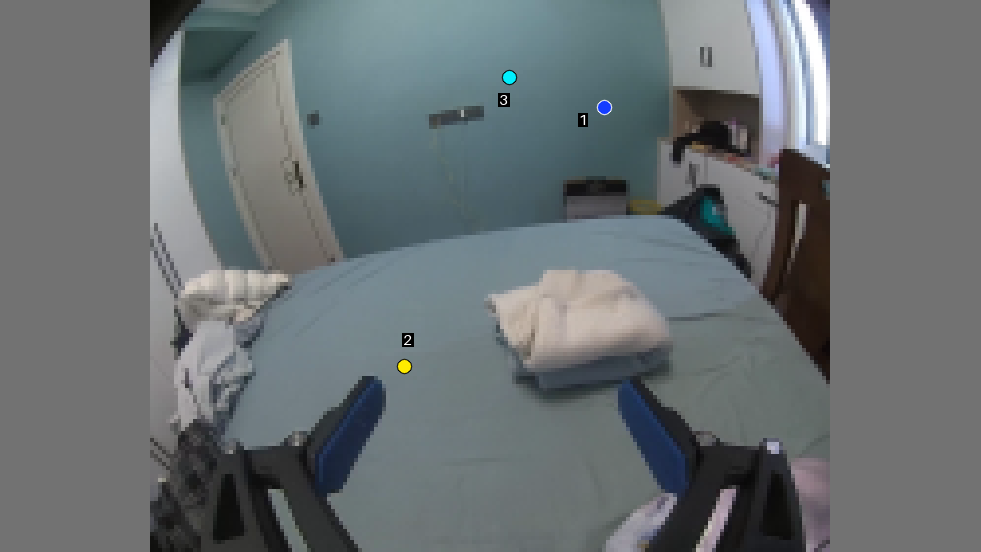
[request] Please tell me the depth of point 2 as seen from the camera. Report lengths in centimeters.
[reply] approx. 52.1cm
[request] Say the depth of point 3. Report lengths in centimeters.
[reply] approx. 130.8cm
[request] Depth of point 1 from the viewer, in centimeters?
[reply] approx. 138.1cm
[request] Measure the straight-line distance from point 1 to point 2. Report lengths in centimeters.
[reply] approx. 171.9cm
